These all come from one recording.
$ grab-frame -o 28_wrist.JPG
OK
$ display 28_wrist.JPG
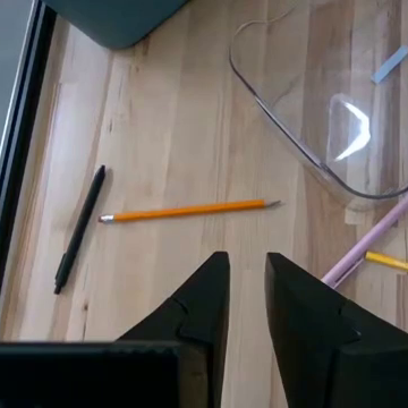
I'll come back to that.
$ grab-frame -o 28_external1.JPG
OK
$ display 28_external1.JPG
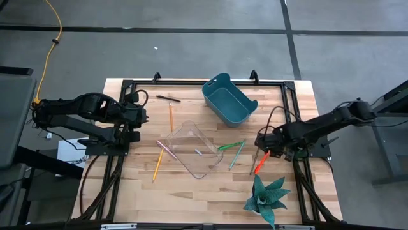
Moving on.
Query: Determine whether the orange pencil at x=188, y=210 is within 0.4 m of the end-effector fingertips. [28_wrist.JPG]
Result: Yes
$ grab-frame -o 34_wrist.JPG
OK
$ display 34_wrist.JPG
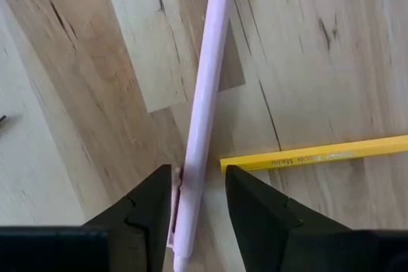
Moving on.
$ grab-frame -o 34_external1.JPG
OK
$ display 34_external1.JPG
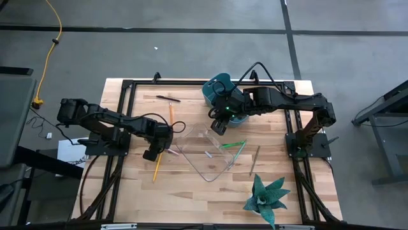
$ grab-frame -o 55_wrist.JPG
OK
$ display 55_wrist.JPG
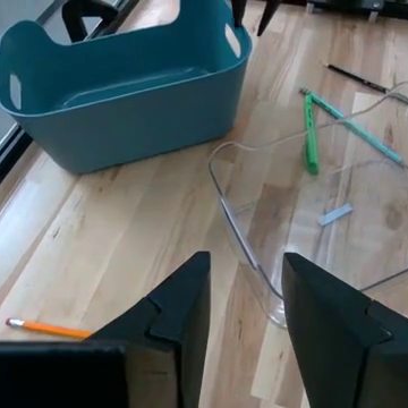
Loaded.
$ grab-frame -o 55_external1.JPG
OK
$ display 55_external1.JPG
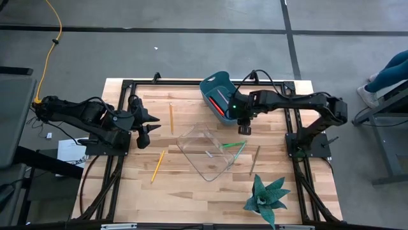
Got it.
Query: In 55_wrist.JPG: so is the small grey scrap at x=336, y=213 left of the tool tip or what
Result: No
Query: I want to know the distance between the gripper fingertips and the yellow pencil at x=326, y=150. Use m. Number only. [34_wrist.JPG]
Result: 0.056
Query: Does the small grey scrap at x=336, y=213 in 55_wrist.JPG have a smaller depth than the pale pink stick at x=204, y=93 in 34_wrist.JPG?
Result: No
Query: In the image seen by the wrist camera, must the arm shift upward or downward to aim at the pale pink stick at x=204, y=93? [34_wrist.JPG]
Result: up
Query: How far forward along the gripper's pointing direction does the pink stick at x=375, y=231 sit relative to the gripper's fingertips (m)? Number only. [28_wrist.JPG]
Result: 0.196
